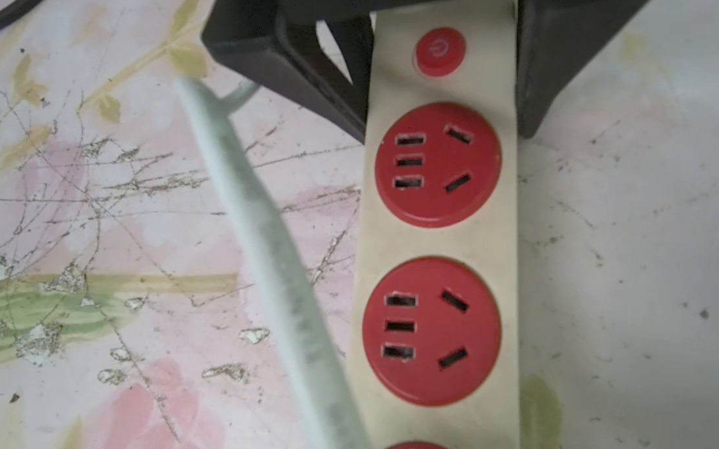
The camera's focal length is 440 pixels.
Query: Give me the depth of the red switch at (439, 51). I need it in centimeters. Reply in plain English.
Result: Relative to the camera, the red switch at (439, 51) sits at a depth of 13.9 cm.
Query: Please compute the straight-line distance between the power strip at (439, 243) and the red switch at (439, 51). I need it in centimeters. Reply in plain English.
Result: As the crow flies, the power strip at (439, 243) to the red switch at (439, 51) is 5.8 cm.
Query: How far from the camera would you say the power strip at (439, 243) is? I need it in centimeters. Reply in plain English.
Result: The camera sees the power strip at (439, 243) at a depth of 12.1 cm.
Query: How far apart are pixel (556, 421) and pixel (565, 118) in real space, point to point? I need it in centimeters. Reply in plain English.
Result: A string stretched from pixel (556, 421) to pixel (565, 118) would measure 9.5 cm.
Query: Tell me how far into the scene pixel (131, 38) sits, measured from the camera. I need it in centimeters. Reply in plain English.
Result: The estimated depth of pixel (131, 38) from the camera is 24.1 cm.
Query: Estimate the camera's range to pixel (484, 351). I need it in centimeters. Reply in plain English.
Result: Seen from the camera, pixel (484, 351) lies at a depth of 10.7 cm.
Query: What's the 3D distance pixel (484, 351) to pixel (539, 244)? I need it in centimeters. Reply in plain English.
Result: distance from pixel (484, 351) to pixel (539, 244) is roughly 5.2 cm
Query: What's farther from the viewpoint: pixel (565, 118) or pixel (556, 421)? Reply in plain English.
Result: When pixel (565, 118) and pixel (556, 421) are compared by camera distance, the farther is pixel (565, 118).
